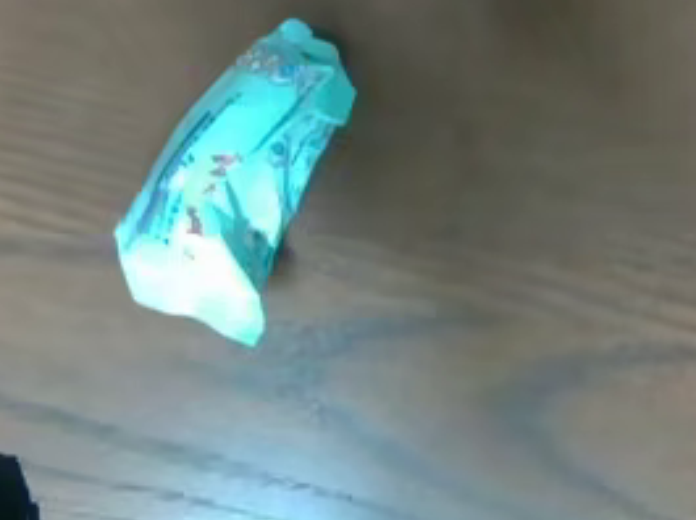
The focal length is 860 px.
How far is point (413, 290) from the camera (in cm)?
33.9
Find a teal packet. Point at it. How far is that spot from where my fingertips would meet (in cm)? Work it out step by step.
Where the fingertips would meet: at (433, 505), depth ~ 9.5 cm
Teal packet: at (200, 232), depth ~ 28.3 cm
Ahead = object depth - fingertip depth = 28.3 - 9.5 = 18.8 cm
Right of the fingertips ~ -7.9 cm
Down from the fingertips ~ -2.4 cm
Distance = sqrt(ahead**2 + right**2 + down**2) = sqrt(18.8**2 + (-7.9)**2 + (-2.4)**2) = 20.5 cm
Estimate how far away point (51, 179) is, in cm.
33.3
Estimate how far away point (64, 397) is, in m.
0.322
